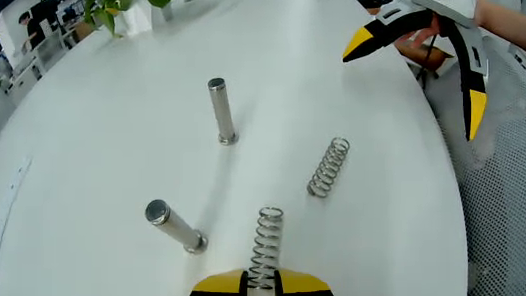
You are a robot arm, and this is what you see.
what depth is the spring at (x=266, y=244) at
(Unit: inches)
Approximately 5.3 inches.
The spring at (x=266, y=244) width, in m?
Approximately 0.016 metres.
